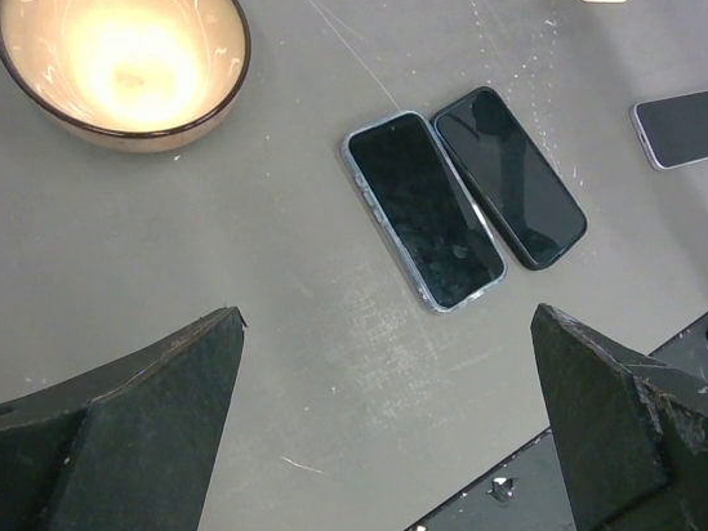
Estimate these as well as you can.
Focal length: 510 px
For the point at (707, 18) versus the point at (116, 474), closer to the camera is the point at (116, 474).
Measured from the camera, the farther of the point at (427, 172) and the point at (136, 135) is the point at (427, 172).
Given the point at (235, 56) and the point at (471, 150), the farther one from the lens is the point at (471, 150).
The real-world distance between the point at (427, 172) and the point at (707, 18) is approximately 438 mm.
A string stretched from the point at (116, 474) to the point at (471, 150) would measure 361 mm.
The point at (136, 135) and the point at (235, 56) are 82 mm apart.
